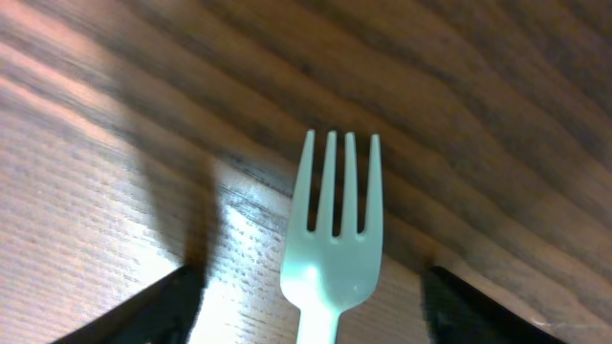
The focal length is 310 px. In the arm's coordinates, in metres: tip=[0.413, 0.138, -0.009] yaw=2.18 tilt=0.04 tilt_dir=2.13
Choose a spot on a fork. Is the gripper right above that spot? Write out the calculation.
Fork: at (332, 244)
Where the gripper would land: (304, 282)
Gap right in the image: about 0.006 m
Gap up in the image: about 0.023 m
Image right, in the arm's axes = (cos(yaw), sin(yaw)) = (cos(2.18), sin(2.18)) = (-0.572, 0.820)
Image up, in the arm's axes = (-sin(yaw), cos(yaw)) = (-0.820, -0.572)
Move = gap right * image right + gap up * image up = 0.006 * (-0.572, 0.820) + 0.023 * (-0.820, -0.572) = (-0.022, -0.008) m
Goal = tip + move = (0.413, 0.138) + (-0.022, -0.008) = (0.391, 0.130) m
Length of the move = sqrt((-0.022)^2 + (-0.008)^2) = 0.023 m
Lined up (within 0.02 m)? 0.023 >= 0.02, so no
